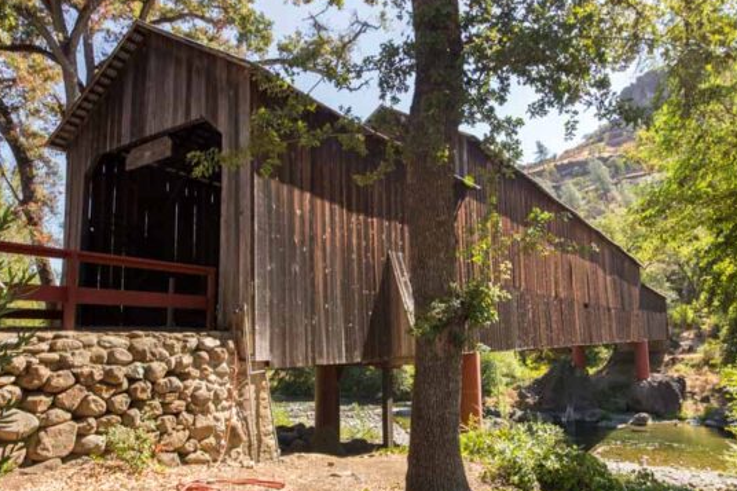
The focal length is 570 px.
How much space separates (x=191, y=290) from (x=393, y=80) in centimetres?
783

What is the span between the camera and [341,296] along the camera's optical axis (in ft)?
30.0

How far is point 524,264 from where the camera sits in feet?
46.9

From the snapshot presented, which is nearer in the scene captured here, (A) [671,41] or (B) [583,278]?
(A) [671,41]

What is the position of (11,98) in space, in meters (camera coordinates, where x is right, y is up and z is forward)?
(-8.79, 3.61, 14.90)

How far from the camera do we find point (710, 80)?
21.9 ft

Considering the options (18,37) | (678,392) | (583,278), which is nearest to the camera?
(18,37)

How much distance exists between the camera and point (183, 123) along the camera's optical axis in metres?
8.86

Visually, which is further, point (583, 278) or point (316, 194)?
point (583, 278)

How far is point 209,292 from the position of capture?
8050mm

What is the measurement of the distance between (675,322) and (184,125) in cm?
3501

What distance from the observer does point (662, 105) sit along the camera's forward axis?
24.6ft

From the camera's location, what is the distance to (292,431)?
13920 mm

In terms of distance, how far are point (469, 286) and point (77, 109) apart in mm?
8089

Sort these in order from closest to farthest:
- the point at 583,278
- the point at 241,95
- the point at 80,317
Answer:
1. the point at 241,95
2. the point at 80,317
3. the point at 583,278

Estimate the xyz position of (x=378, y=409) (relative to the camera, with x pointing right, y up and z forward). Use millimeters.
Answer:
(435, -6620, 22908)

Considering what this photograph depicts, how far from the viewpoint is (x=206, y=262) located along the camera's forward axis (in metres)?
12.0

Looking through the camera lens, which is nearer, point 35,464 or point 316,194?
point 35,464

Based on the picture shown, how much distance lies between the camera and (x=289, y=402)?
25.8m

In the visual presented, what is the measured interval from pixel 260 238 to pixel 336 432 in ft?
17.8

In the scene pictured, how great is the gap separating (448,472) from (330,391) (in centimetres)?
681

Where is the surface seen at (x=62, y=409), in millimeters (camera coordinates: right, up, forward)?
(-3087, -1665, 5942)

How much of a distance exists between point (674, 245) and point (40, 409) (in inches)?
372
